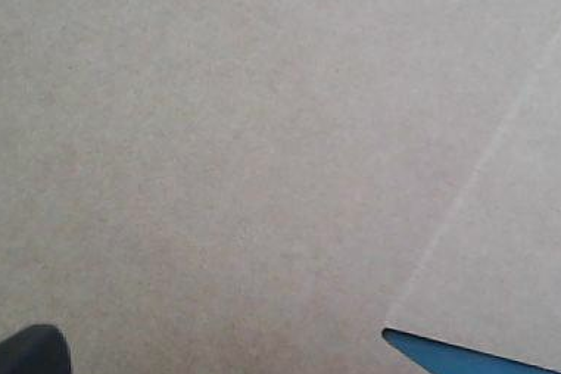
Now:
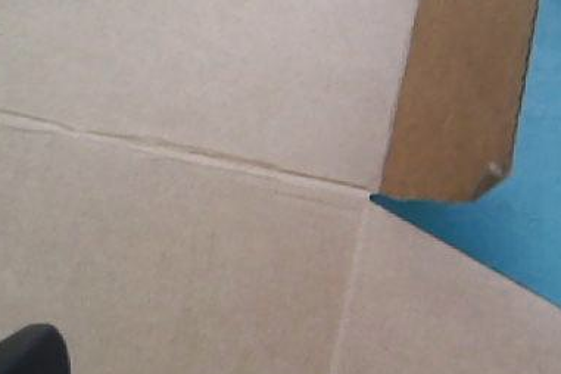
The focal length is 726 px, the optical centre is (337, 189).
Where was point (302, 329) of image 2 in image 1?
out of view
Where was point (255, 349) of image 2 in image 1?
out of view
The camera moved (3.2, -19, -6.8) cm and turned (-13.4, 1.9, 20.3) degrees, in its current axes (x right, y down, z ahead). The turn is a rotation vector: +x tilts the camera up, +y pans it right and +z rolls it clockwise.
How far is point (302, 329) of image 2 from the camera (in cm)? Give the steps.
In image 1: out of view, so can't triangulate
Depth ≈ 25.9 cm
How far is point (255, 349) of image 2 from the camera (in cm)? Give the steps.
In image 1: out of view, so can't triangulate
Depth ≈ 26.0 cm
